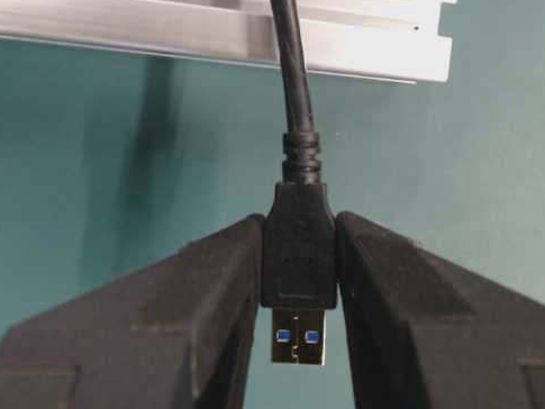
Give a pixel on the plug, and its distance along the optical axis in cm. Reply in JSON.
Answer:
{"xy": [298, 269], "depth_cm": 13.5}

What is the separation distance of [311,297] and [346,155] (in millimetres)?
72

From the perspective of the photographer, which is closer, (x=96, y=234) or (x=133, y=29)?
(x=133, y=29)

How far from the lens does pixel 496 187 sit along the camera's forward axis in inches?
8.23

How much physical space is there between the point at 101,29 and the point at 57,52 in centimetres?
2.4

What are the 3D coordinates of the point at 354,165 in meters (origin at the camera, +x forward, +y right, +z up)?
(0.198, 0.023, 0.011)

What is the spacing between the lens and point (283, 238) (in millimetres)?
137

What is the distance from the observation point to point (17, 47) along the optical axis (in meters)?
0.174

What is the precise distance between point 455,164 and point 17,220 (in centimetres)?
12.0

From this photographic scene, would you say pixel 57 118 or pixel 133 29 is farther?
pixel 57 118

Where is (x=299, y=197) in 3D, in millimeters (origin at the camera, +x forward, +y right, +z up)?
(139, 5, 1)

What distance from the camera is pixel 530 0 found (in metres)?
0.201

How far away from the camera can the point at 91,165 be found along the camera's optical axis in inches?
7.20

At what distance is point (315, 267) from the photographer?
135mm

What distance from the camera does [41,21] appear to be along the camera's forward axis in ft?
0.509

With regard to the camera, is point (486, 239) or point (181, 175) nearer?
point (181, 175)

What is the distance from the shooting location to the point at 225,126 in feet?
0.618
